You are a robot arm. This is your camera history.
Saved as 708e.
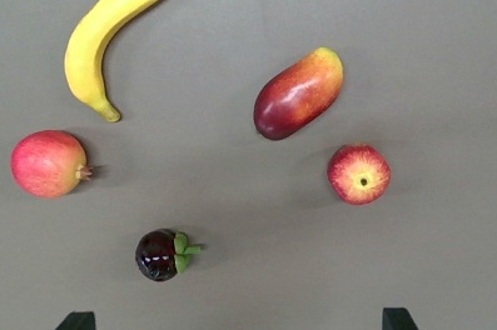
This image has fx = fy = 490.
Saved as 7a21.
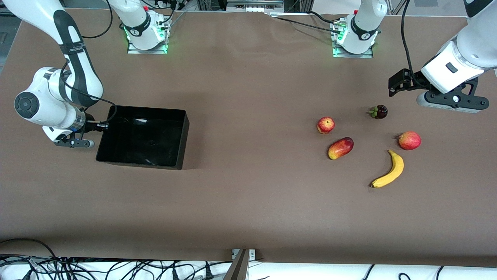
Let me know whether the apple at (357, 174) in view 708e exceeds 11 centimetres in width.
No.
